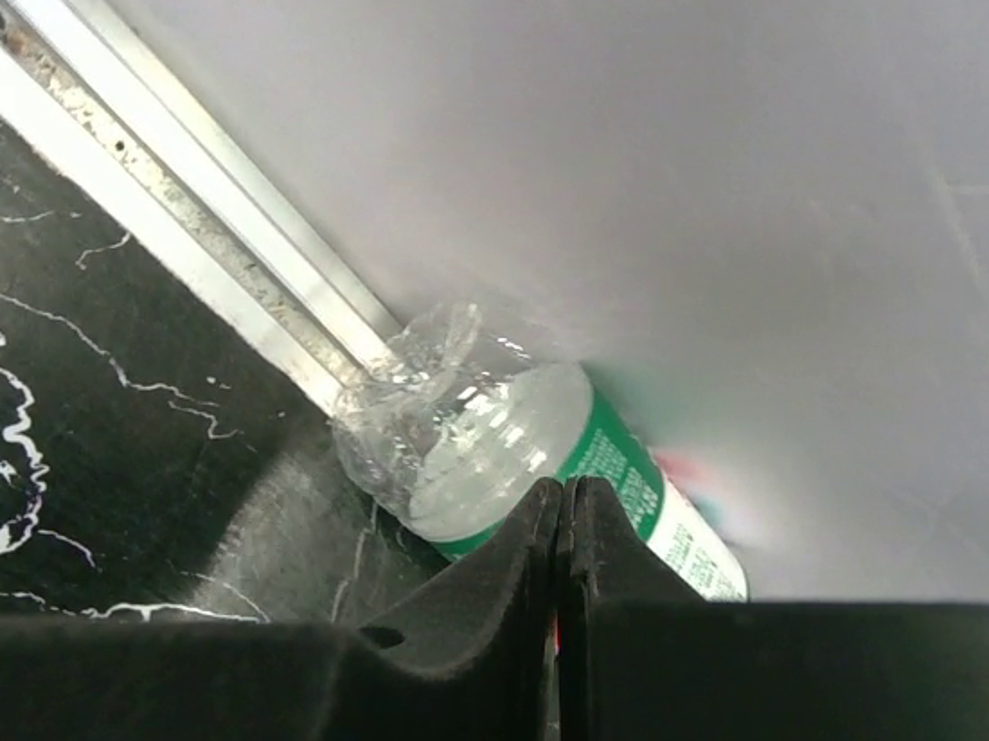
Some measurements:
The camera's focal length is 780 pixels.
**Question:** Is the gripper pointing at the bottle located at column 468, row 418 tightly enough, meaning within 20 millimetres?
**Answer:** nope

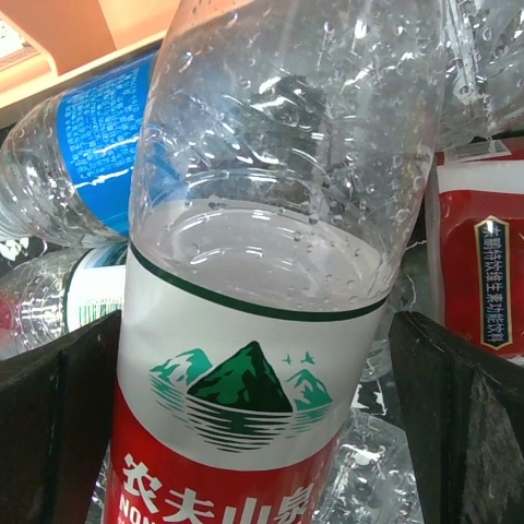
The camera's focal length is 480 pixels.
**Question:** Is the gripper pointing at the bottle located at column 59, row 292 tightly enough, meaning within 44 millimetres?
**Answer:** nope

